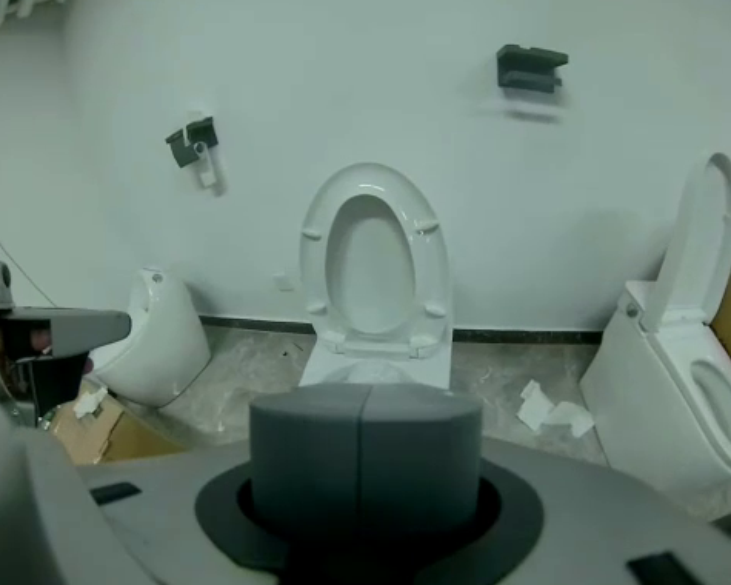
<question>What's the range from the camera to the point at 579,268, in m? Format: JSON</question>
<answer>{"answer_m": 0.686}</answer>
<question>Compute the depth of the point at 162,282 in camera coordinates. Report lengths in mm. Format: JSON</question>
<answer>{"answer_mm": 919}</answer>
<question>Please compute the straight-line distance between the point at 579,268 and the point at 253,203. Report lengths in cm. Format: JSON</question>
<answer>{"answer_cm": 128.7}</answer>
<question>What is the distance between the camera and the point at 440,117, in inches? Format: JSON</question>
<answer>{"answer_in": 21.7}</answer>
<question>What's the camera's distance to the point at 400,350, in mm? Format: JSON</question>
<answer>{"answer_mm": 555}</answer>
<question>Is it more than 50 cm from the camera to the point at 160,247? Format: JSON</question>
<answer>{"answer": true}</answer>
